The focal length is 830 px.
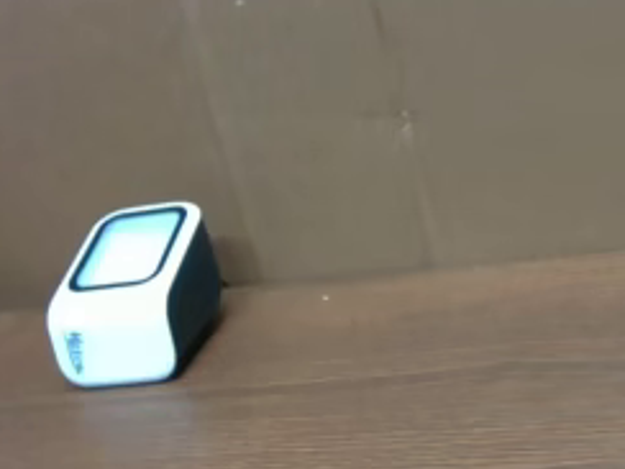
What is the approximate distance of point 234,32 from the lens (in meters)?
0.642

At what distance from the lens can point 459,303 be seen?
586 mm

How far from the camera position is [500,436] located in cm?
42.3

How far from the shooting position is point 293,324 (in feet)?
2.054

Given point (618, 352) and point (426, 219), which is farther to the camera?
point (426, 219)

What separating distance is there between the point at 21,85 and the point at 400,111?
31.3 centimetres

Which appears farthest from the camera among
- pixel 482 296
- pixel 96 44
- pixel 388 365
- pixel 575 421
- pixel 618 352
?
pixel 96 44

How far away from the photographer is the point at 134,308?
0.575 metres

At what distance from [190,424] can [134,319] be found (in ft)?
0.291

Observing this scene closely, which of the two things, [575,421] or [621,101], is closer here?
[575,421]

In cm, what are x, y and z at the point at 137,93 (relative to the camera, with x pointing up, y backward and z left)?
(10.8, -69.1, 13.1)

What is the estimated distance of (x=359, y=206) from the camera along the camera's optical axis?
66.1cm

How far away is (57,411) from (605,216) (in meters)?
0.409

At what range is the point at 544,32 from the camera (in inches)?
22.18

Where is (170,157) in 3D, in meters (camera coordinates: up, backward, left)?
(0.060, -0.703, 0.109)

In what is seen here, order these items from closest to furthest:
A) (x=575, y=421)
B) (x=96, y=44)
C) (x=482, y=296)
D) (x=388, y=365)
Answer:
(x=575, y=421) → (x=388, y=365) → (x=482, y=296) → (x=96, y=44)

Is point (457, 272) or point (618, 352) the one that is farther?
point (457, 272)

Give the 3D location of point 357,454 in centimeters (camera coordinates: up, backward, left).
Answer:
(-11.9, -44.5, -2.5)

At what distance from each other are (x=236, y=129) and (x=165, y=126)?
0.061 m

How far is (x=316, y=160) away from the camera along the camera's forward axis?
0.659 meters

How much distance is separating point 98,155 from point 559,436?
0.466 meters

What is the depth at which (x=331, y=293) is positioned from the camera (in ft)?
2.166

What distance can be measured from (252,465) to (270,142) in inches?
11.16
